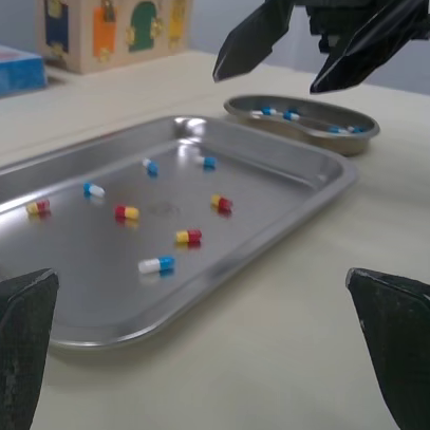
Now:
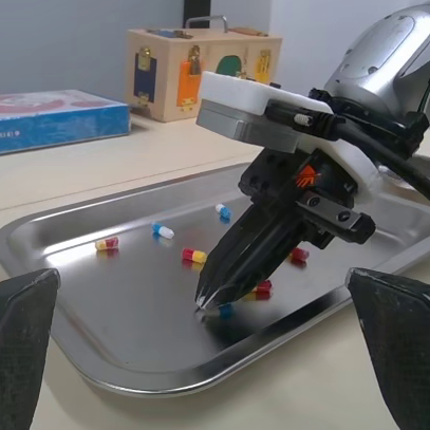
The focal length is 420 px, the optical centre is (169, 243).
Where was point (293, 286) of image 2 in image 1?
[221, 234]
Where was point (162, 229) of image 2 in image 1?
[92, 188]
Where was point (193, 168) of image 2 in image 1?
[117, 123]
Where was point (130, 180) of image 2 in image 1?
[53, 138]
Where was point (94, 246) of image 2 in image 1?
[25, 210]
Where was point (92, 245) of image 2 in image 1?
[23, 209]
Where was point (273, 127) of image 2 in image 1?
moved
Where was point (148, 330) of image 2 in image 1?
[91, 287]
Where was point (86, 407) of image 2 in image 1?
hidden
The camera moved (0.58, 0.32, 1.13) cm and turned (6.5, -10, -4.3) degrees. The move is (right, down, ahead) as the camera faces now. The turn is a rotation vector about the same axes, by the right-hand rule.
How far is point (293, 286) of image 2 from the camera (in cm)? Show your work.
Match in image 1: (221, 234)
Lens distortion: small
Corrected for the turn = (221, 234) rotated by (-6.5, 10, 4.3) degrees = (297, 289)
Parallax in x = 297 − 293 = 4 px, too small to triangulate
Depth ≈ 27.7 cm
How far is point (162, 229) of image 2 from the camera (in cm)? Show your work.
Match in image 1: (92, 188)
Lens distortion: small
Corrected for the turn = (92, 188) rotated by (-6.5, 10, 4.3) degrees = (169, 234)
Parallax in x = 169 − 162 = 7 px, too small to triangulate
Depth ≈ 34.5 cm
